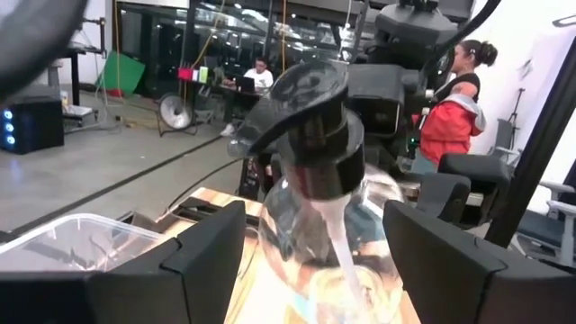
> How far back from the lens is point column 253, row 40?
Looks like 4.54 meters.
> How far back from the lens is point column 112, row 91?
Looks like 5.01 meters.
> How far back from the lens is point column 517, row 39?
Looks like 3.60 meters.
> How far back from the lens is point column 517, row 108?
Looks like 3.63 meters.
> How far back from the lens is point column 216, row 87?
Looks like 4.14 meters.
